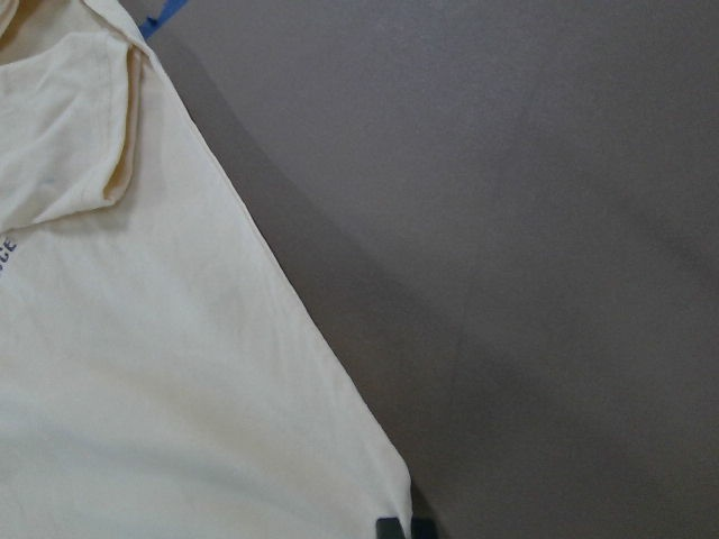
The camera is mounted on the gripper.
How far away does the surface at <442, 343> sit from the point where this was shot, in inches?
7.8

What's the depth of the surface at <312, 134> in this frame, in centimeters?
23.1

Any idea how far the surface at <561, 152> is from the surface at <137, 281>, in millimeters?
194

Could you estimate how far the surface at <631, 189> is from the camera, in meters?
0.186

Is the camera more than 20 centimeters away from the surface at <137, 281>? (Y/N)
Y

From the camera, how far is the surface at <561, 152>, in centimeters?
19.5

